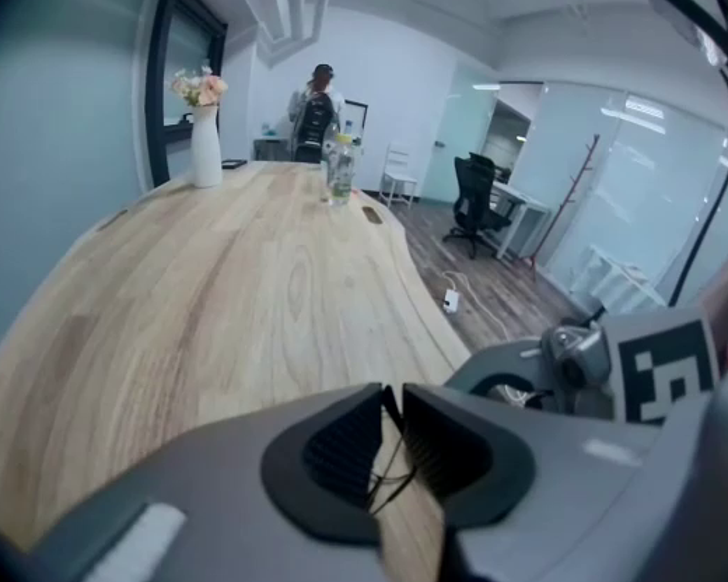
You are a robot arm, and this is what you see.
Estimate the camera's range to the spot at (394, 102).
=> It's roughly 2.54 meters from the lens.
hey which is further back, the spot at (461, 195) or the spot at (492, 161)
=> Farther: the spot at (461, 195)
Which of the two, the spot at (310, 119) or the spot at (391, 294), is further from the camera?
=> I think the spot at (310, 119).
